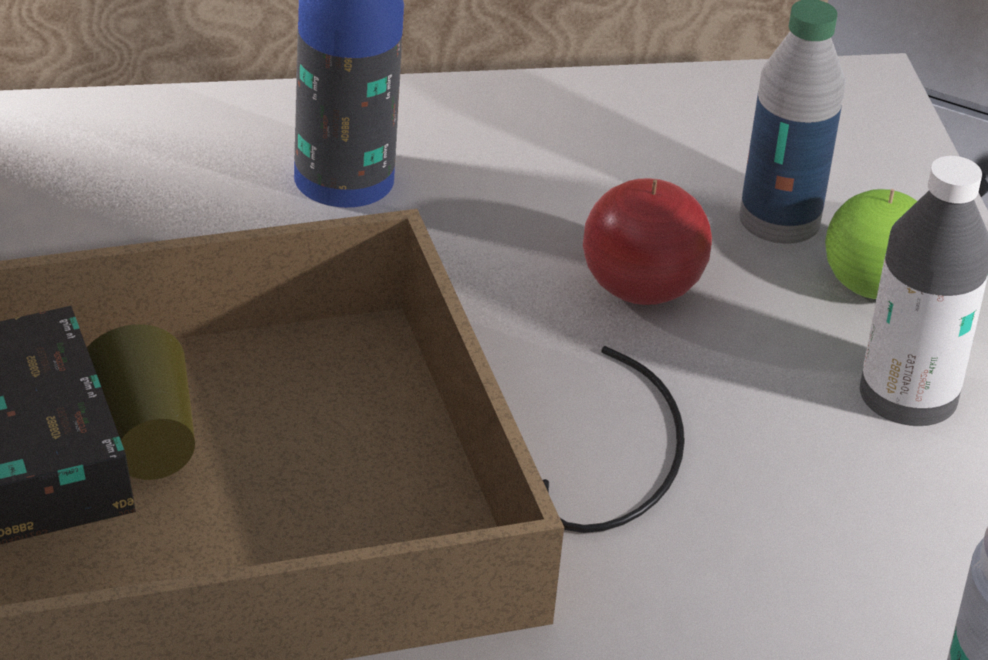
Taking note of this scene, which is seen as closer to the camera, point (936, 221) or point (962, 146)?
point (936, 221)

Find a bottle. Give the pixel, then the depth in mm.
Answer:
[794, 130], 1798 mm

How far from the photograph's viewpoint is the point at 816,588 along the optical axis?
5.242ft

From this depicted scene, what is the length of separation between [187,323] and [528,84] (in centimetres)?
38.0

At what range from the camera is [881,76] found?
2.025 metres

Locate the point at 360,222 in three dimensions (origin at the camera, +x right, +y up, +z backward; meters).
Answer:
(-0.084, 0.067, -1.718)

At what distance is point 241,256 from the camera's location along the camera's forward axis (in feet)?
5.590

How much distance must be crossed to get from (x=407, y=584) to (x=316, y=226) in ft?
0.974

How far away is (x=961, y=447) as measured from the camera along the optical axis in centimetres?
170.5

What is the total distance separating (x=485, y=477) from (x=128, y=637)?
10.23 inches

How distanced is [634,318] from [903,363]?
18.7 cm

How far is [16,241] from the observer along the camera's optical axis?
1801mm

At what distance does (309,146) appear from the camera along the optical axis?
72.18 inches

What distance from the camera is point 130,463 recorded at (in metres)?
1.599

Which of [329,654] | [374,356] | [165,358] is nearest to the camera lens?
[329,654]

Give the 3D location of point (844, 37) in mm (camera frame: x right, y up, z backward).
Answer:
(372, 311, -2924)

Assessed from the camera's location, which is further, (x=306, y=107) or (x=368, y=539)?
(x=306, y=107)

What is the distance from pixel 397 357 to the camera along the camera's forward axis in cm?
173.0
